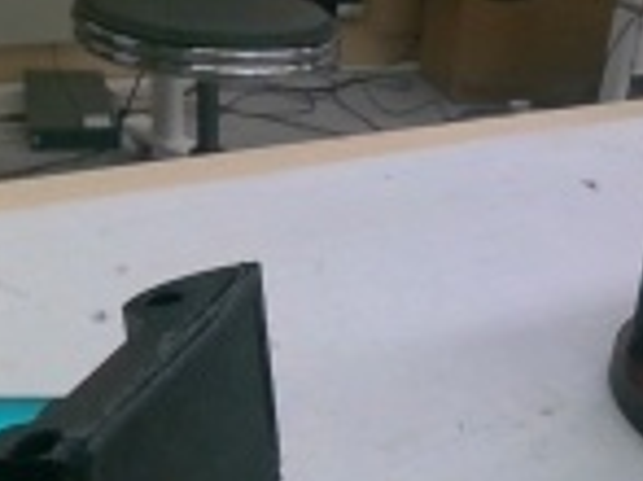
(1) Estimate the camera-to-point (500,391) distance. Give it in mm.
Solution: 301
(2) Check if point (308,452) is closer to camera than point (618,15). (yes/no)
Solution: Yes
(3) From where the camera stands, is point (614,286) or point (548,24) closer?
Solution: point (614,286)
